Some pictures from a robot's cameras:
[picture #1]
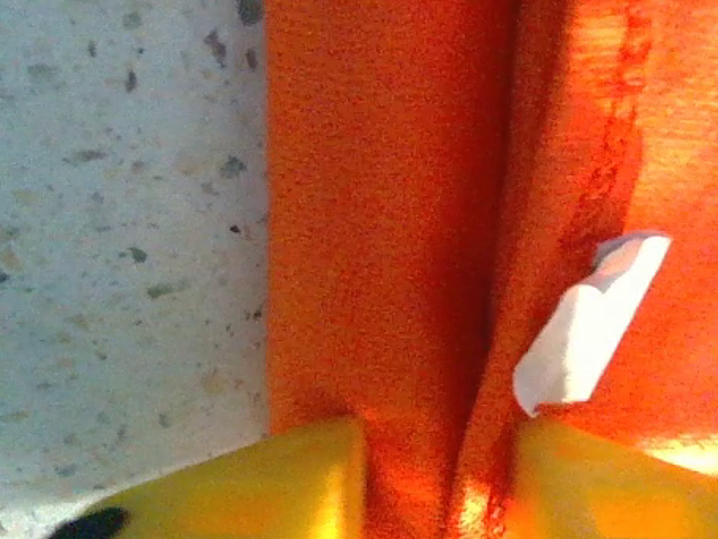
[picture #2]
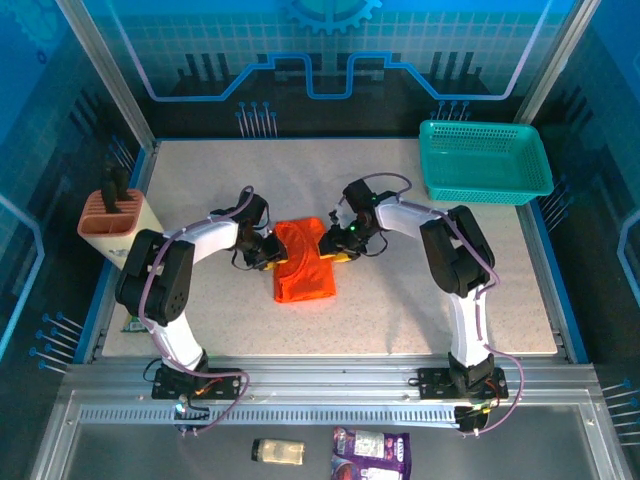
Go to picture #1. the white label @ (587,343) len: 1.2 inches
